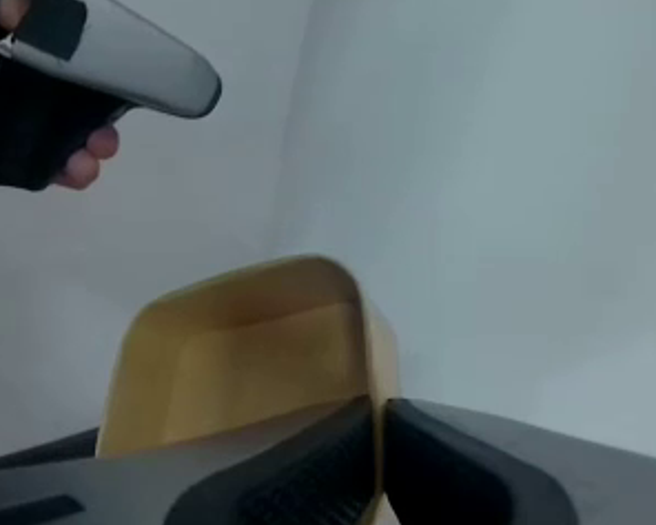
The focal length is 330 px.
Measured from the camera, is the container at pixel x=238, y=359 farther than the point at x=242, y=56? No.
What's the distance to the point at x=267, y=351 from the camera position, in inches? Its depth is about 6.5in.
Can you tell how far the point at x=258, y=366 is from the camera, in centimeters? The camera is 16.6cm from the point at x=258, y=366.
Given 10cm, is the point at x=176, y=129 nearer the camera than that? No.
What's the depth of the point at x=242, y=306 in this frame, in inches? It's roughly 6.5in from the lens.
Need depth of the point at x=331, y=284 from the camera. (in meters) Maybe 0.148m.
